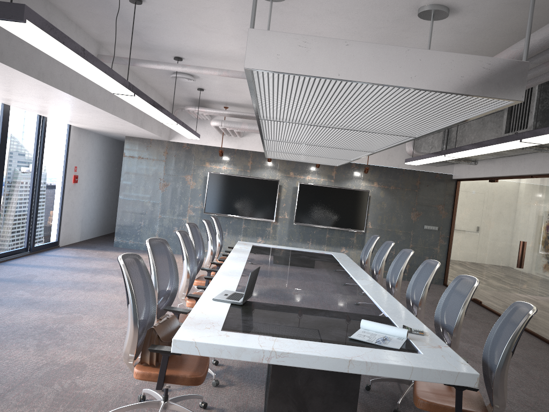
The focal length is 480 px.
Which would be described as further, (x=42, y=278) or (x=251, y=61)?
(x=42, y=278)

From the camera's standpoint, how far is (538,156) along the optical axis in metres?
7.40

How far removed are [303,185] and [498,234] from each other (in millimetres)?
4112

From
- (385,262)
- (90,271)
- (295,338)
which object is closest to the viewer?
(295,338)

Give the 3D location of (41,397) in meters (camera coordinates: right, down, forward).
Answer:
(-1.73, 1.42, 3.51)

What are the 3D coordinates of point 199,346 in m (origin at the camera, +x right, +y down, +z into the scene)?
(-0.46, 0.86, 2.91)

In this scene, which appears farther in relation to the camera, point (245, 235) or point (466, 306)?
point (245, 235)

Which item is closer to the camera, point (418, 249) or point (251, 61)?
point (251, 61)

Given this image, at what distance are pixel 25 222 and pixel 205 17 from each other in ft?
19.4

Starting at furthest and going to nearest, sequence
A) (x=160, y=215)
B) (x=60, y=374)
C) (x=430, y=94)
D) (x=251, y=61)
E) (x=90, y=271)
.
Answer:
(x=160, y=215)
(x=90, y=271)
(x=60, y=374)
(x=430, y=94)
(x=251, y=61)

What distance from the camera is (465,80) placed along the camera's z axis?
231 centimetres

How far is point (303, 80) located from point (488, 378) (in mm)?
2414

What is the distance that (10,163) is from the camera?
7.97 meters

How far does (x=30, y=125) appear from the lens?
27.8 ft

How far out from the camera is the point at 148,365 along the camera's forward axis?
3192 mm

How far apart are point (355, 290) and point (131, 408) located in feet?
8.85

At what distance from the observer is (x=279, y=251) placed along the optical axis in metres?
7.68

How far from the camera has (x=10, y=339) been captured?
180 inches

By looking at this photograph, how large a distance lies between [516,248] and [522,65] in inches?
255

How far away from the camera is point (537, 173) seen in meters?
7.36

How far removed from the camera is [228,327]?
10.8 ft

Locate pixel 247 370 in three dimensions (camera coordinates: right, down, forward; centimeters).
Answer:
(-26, 156, 449)

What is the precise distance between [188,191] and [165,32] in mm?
5721
